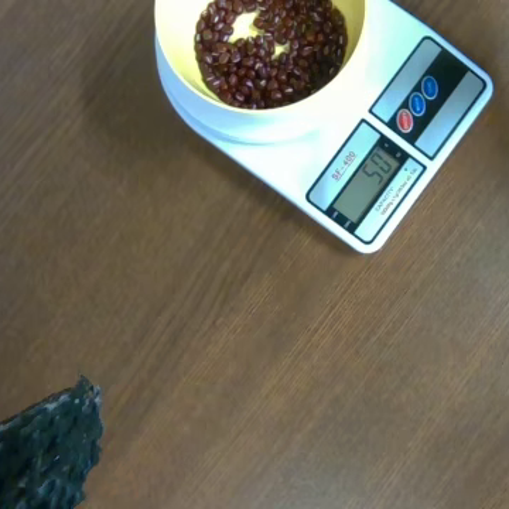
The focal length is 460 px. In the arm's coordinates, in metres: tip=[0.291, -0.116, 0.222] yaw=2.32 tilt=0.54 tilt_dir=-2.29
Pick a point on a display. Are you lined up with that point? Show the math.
Display: at (371, 178)
Spot straight below the gripper: (338, 328)
Gap right in the picture ≈ 0.022 m
Gap up in the picture ≈ 0.103 m
Picture right, in the arm's axes = (cos(yaw), sin(yaw)) = (cos(2.32), sin(2.32)) = (-0.681, 0.732)
Picture up, in the arm's axes = (-sin(yaw), cos(yaw)) = (-0.732, -0.681)
Move = gap right × picture right + gap up × picture up = 0.022 × (-0.681, 0.732) + 0.103 × (-0.732, -0.681) = (-0.090, -0.054) m
Target = tip + move = (0.291, -0.116) + (-0.090, -0.054) = (0.201, -0.170) m
Distance to move = √((-0.090)² + (-0.054)²) = 0.105 m
Lined up (within 0.02 m)? 0.105 ≥ 0.02, so no
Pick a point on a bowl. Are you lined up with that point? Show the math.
Bowl: at (176, 27)
Spot straight below the gripper: (338, 328)
Gap right in the picture ≈ -0.096 m
Gap up in the picture ≈ 0.179 m
Picture right, in the arm's axes = (cos(yaw), sin(yaw)) = (cos(2.32), sin(2.32)) = (-0.681, 0.732)
Picture up, in the arm's axes = (-sin(yaw), cos(yaw)) = (-0.732, -0.681)
Move = gap right × picture right + gap up × picture up = -0.096 × (-0.681, 0.732) + 0.179 × (-0.732, -0.681) = (-0.066, -0.192) m
Target = tip + move = (0.291, -0.116) + (-0.066, -0.192) = (0.225, -0.308) m
Distance to move = √((-0.066)² + (-0.192)²) = 0.203 m
Lined up (within 0.02 m)? 0.203 ≥ 0.02, so no
